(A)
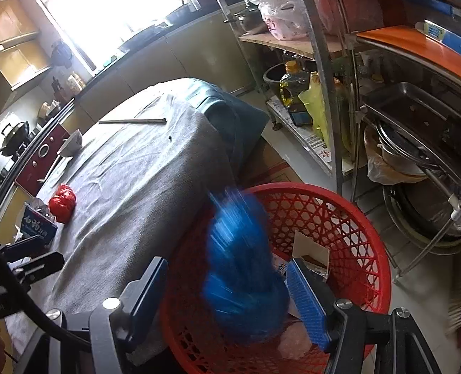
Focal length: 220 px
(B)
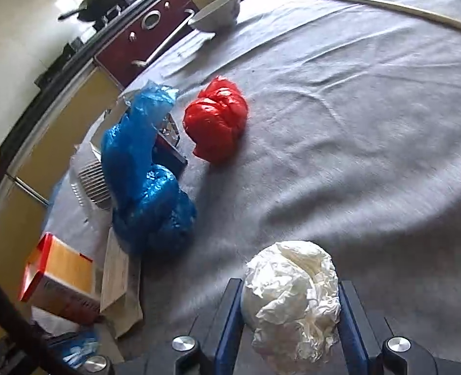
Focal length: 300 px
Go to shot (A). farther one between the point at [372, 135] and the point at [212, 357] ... The point at [372, 135]
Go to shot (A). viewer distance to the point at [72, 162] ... 580 millimetres
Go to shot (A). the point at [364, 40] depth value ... 256 millimetres
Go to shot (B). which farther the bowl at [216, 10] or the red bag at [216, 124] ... The bowl
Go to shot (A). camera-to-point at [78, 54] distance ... 1462 millimetres
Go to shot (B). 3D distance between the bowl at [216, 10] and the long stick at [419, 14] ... 371 millimetres
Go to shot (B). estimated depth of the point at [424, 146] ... 160 millimetres
